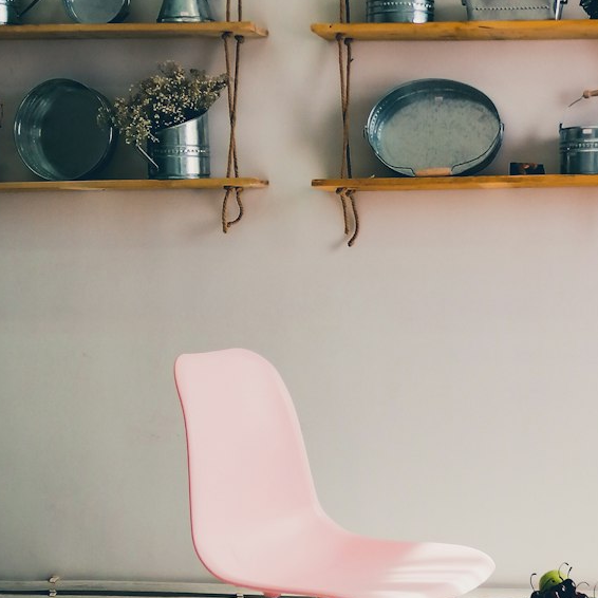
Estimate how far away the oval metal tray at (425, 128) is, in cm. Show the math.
Endpoints: (365, 127), (503, 127)
Physical size ≈ 38.3 cm
Size in the image = 503 − 365 = 138 px
Focal length ≈ 1380 px
Depth = focal length × physical size ÷ size in the image = 1380 × 38.3 ÷ 138 = 383.0 cm
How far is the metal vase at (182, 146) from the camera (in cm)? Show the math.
Endpoints: (202, 114), (202, 179)
Physical size ≈ 17.8 cm
Size in the image = 179 − 114 = 65 px
Depth = focal length × physical size ÷ size in the image = 1380 × 17.8 ÷ 65 = 377.9 cm
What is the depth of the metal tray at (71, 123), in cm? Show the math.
Endpoints: (12, 133), (116, 133)
Physical size ≈ 30.0 cm
Size in the image = 116 − 12 = 104 px
Depth = focal length × physical size ÷ size in the image = 1380 × 30.0 ÷ 104 = 398.1 cm
